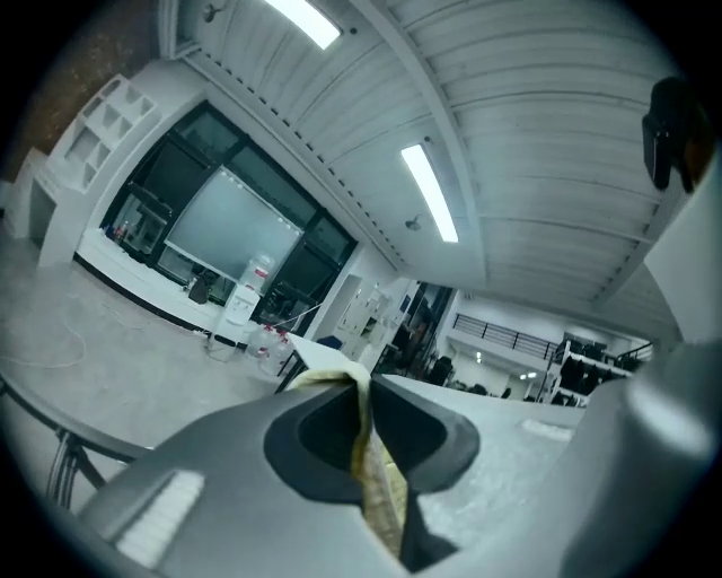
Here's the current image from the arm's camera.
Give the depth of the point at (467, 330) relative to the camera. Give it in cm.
Around 658.3 centimetres
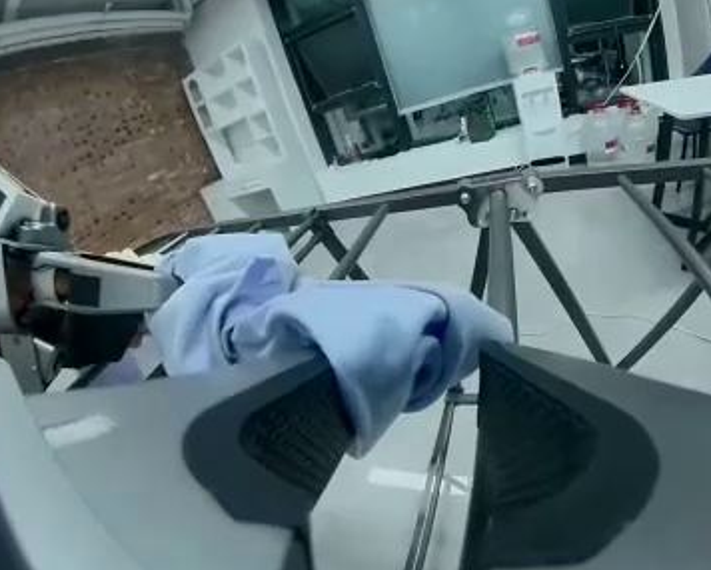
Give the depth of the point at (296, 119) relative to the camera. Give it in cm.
Around 272.1 centimetres
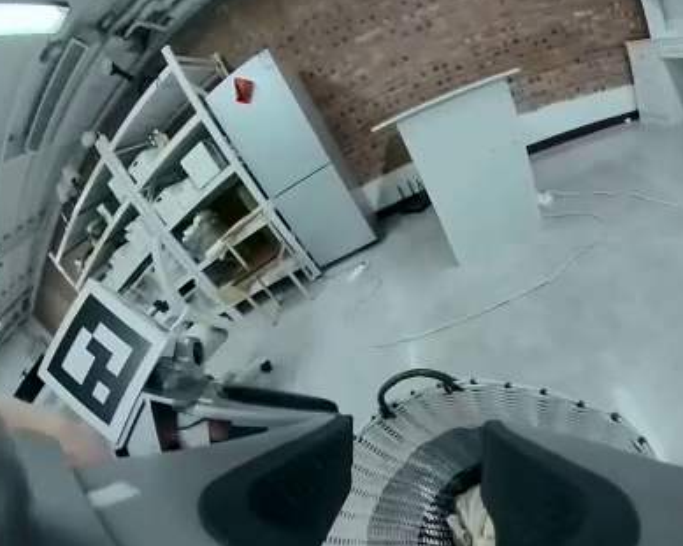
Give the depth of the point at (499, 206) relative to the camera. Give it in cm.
Around 98.4 centimetres
